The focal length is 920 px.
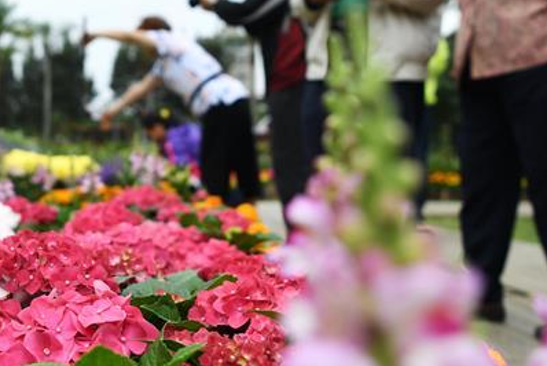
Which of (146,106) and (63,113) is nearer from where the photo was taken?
(146,106)

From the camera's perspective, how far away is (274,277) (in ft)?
5.97

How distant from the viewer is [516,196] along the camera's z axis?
4179 mm

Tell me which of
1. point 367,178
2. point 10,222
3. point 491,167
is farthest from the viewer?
point 491,167

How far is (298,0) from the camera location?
4.02 metres

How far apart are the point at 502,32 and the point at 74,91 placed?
42044 mm

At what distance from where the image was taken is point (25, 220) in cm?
333

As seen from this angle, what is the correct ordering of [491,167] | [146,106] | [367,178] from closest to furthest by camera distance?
[367,178] < [491,167] < [146,106]

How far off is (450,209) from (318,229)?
12.0 metres

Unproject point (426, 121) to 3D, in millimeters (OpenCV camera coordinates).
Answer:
(753, -306, 4741)

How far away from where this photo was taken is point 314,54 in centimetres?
407

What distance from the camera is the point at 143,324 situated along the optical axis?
57.3 inches

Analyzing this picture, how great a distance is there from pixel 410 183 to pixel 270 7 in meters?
4.68

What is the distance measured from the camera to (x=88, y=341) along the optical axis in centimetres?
138

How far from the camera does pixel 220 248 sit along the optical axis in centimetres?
245

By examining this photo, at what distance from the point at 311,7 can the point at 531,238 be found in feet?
17.2

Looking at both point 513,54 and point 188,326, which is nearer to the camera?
point 188,326

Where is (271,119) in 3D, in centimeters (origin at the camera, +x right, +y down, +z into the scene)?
(-2, -34, 500)

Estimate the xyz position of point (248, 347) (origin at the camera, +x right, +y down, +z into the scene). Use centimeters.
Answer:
(-4, 24, 134)

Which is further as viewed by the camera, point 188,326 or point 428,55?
point 428,55

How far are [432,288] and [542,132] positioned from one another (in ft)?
11.3

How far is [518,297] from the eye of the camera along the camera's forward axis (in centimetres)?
498

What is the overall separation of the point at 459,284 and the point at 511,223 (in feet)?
12.7
